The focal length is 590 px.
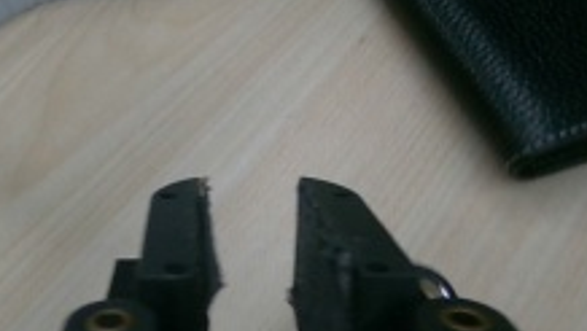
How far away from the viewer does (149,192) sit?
0.560 feet

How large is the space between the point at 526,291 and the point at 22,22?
0.606ft

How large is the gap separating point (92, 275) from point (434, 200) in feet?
0.323

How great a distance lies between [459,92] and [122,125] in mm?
103

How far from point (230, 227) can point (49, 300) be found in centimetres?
5.4

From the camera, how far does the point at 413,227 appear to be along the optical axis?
6.57 inches

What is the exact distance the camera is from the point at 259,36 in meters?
0.201

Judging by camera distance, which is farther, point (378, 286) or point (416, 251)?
point (416, 251)

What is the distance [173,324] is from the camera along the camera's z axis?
0.257 ft

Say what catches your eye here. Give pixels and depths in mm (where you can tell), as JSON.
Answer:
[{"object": "black leather wallet", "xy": [580, 12], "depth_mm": 186}, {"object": "key ring", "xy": [434, 283]}]

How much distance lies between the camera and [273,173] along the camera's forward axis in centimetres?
17.4

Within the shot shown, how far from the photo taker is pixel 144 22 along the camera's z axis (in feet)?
0.667

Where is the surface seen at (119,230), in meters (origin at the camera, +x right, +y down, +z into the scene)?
(-0.050, 0.019, 0.164)

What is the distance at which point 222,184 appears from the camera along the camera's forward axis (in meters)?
0.172

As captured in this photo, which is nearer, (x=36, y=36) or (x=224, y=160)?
(x=224, y=160)

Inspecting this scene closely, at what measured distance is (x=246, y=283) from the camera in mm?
157

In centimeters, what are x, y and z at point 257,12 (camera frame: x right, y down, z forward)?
(-1.3, -5.3, 20.6)

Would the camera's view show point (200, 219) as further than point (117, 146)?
No
